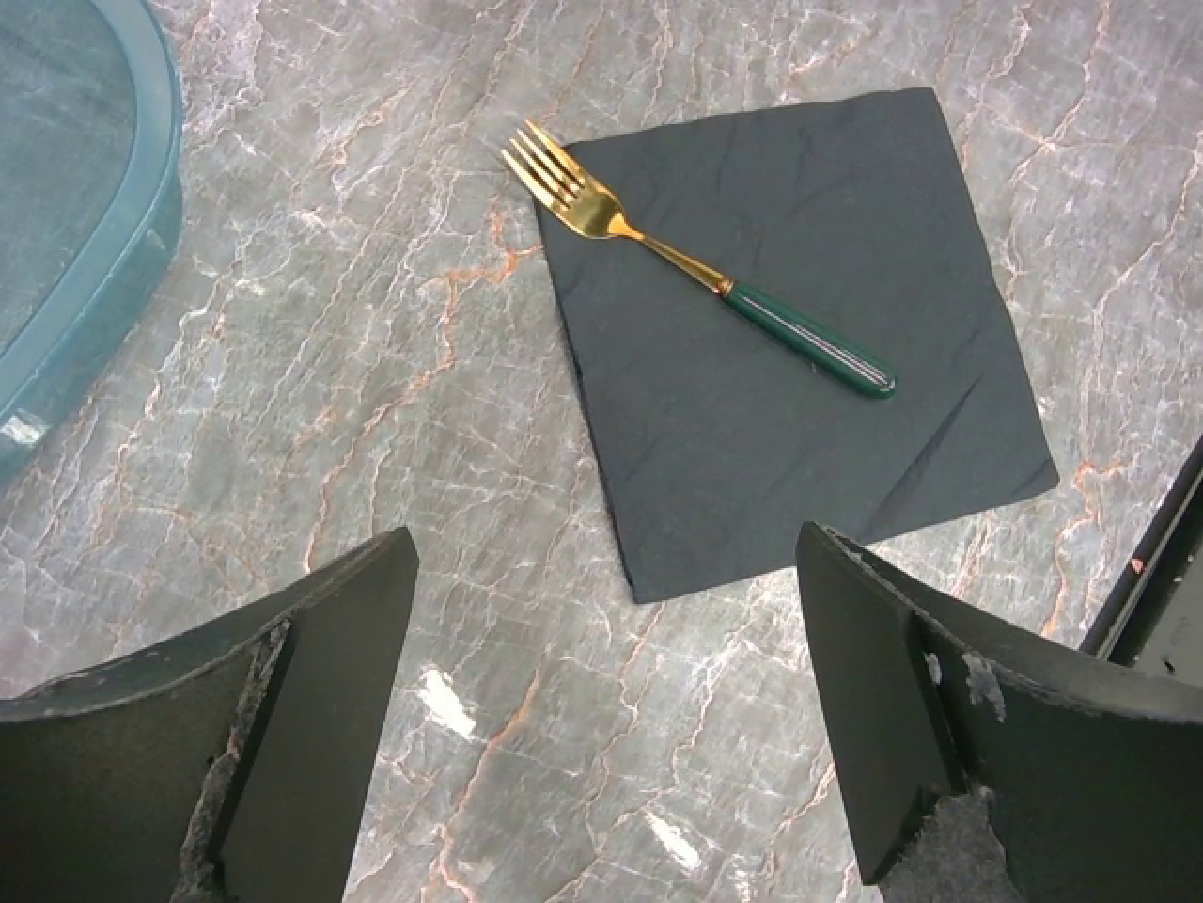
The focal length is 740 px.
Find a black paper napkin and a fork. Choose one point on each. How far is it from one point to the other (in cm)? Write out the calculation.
Black paper napkin: pixel (833, 205), depth ≈ 33.0 cm
Fork: pixel (557, 179), depth ≈ 31.3 cm
Gap across the image ≈ 12.3 cm
Depth gap = 33.0 − 31.3 = 1.7 cm
Total distance = √(gap across the image² + depth gap²) = √(12.3² + 1.7²) = 12.4 cm
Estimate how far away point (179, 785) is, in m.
0.070
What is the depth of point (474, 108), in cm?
31.6
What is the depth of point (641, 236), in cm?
31.4
